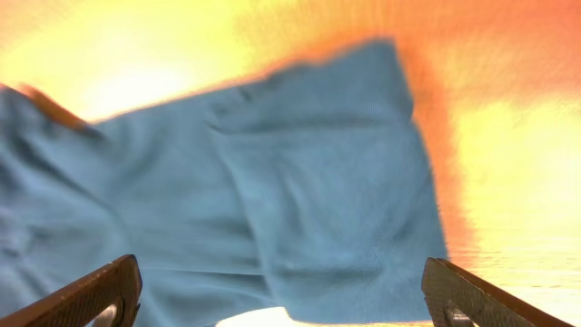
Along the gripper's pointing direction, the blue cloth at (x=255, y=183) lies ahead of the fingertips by 13.5 centimeters.
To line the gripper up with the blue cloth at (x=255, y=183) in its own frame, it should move 2.6 centimeters to the left and 4.1 centimeters down.
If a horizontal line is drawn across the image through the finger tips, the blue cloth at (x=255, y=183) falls above it.
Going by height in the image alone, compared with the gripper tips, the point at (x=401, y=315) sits lower.
